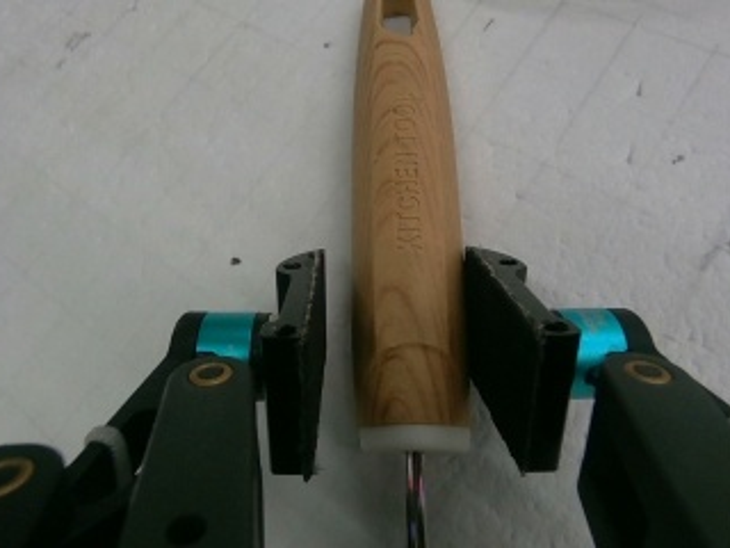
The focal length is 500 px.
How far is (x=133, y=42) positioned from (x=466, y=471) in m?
0.15

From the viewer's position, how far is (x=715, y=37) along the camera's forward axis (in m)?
0.12

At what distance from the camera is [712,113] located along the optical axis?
0.386ft

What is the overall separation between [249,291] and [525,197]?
0.07m

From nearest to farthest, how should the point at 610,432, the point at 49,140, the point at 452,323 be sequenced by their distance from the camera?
the point at 610,432 → the point at 452,323 → the point at 49,140

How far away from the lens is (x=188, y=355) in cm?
7.7

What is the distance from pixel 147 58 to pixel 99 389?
9.9 cm

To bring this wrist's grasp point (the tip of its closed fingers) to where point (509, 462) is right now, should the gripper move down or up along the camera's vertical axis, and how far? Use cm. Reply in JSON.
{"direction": "down", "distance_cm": 3.0}

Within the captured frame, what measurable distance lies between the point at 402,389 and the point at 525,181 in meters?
0.06

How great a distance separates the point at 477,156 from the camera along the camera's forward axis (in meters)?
0.12

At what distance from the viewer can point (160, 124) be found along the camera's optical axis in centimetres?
13.8

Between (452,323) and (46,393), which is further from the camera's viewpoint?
(46,393)

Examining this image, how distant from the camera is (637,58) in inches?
4.94

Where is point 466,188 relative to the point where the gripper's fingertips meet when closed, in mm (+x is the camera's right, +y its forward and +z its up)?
(20, 6, 27)

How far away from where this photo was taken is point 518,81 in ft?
0.42

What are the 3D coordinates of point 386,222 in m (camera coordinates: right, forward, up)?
(0.004, 0.105, 0.011)

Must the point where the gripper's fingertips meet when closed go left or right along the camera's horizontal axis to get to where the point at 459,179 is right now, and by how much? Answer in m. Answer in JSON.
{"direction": "right", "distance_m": 0.019}

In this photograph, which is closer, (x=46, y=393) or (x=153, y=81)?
(x=46, y=393)

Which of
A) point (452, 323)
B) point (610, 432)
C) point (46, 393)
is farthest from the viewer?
point (46, 393)

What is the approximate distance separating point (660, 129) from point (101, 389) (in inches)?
5.68

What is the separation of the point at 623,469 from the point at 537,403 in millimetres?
13

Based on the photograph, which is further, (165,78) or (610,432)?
(165,78)

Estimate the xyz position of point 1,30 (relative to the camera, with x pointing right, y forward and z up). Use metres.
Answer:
(-0.122, 0.160, 0.082)

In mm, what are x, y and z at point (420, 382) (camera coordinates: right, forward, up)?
(9, 82, -18)

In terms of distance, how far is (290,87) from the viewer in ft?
0.45

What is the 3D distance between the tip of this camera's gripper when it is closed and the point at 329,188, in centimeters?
3.3

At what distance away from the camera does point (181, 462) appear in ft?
0.17
